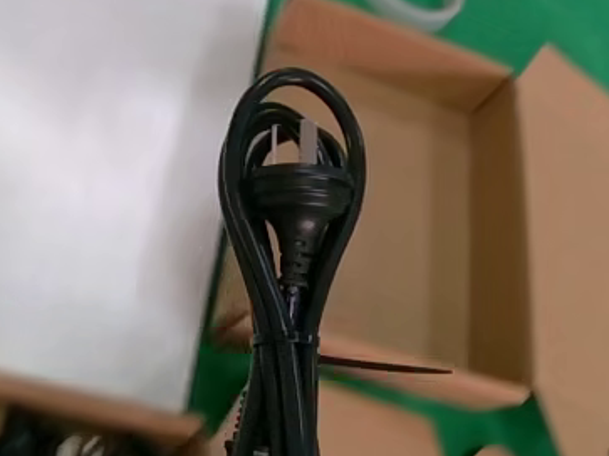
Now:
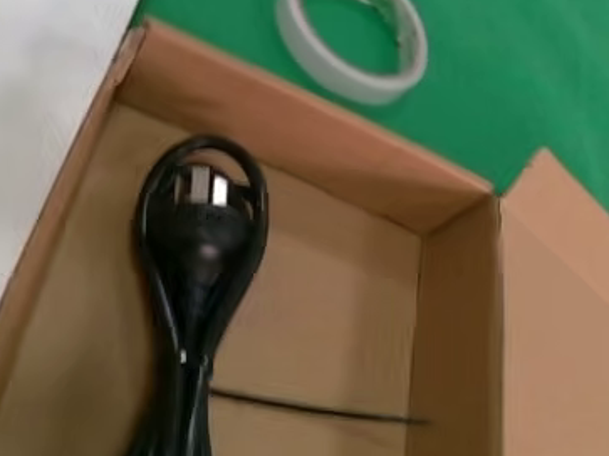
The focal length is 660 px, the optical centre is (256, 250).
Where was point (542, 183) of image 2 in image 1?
[549, 67]
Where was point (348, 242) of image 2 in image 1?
[421, 119]
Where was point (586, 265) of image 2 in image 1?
[586, 122]
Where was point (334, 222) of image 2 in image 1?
[411, 107]
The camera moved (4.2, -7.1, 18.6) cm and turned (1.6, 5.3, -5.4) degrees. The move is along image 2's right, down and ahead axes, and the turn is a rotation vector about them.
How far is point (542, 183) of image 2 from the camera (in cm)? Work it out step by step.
In image 1: (549, 67)
Lens distortion: small
Without the rotation = (549, 67) rotated by (-1.6, -5.3, 5.4) degrees = (491, 117)
Disparity in y = 117 - 183 = -66 px
Pixels from centre = 117 - 250 = -133 px
Depth = (focal length × move down - pixels from centre × move ahead) / disparity = (660 × (-7.1) - (-133) × 18.6) / (-66) = (-4686 - (-2473.8)) / (-66) = -2212.2 / (-66) = 33.5 cm
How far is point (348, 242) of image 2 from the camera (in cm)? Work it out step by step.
In image 1: (421, 119)
Lens distortion: small
Without the rotation = (421, 119) rotated by (-1.6, -5.3, 5.4) degrees = (367, 153)
Disparity in y = 153 - 242 = -89 px
Pixels from centre = 153 - 250 = -97 px
Depth = (focal length × move down - pixels from centre × move ahead) / disparity = (660 × (-7.1) - (-97) × 18.6) / (-89) = (-4686 - (-1804.2)) / (-89) = -2881.8 / (-89) = 32.4 cm
